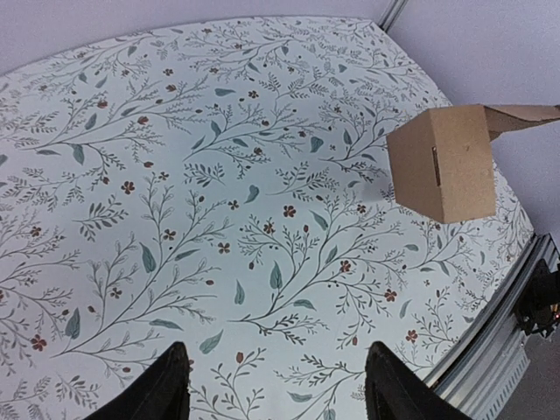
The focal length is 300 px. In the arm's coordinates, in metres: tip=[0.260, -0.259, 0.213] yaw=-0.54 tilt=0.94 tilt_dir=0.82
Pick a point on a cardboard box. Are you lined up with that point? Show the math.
Cardboard box: at (440, 152)
Spot straight below the gripper: (220, 350)
Offset right in the picture ≈ 0.137 m
Offset up in the picture ≈ 0.135 m
Picture right, in the arm's axes = (cos(yaw), sin(yaw)) = (cos(-0.54), sin(-0.54)) = (0.858, -0.514)
Picture up, in the arm's axes = (-sin(yaw), cos(yaw)) = (0.514, 0.858)
Move = offset right × picture right + offset up × picture up = 0.137 × (0.858, -0.514) + 0.135 × (0.514, 0.858) = (0.187, 0.045) m
Target = tip + move = (0.260, -0.259) + (0.187, 0.045) = (0.447, -0.214) m
Length of the move = √(0.187² + 0.045²) = 0.192 m
Lined up (within 0.02 m)? 0.192 ≥ 0.02, so no
